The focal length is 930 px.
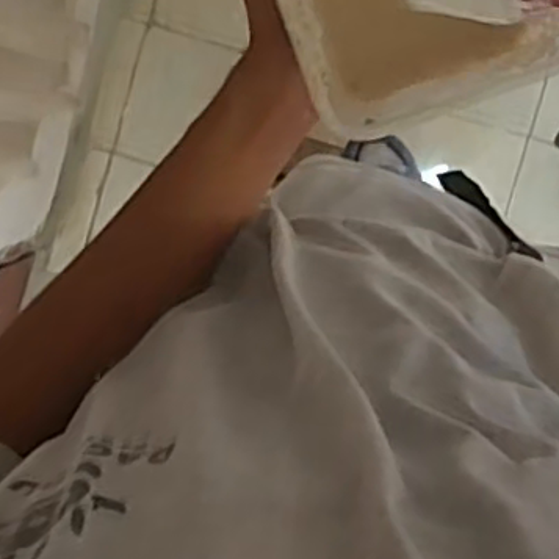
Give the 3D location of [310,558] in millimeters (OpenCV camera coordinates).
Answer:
(9, 75, 267)

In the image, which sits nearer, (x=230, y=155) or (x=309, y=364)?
(x=309, y=364)

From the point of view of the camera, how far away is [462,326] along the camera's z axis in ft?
1.417

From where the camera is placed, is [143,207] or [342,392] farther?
[143,207]

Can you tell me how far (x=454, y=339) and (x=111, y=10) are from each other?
5.818ft

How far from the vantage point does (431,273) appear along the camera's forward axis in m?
0.480

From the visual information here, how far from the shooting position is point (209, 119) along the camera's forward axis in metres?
0.475

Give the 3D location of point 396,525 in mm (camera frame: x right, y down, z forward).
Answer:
(34, 70, 279)

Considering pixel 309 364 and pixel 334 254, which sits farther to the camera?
pixel 334 254

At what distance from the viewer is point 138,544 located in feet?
0.899

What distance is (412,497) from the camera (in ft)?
0.951

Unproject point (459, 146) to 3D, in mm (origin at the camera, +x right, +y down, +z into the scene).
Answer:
(402, -296, 2038)

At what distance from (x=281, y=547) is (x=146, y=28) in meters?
1.935

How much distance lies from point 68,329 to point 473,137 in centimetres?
168.7

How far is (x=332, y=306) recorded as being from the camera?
0.423 meters

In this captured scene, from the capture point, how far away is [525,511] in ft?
0.946

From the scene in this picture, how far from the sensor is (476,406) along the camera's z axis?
365 millimetres

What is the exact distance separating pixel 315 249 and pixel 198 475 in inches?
7.67

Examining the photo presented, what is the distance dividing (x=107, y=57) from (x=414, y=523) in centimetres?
191.7

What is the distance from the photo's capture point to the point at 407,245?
508 millimetres

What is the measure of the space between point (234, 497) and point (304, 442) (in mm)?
35
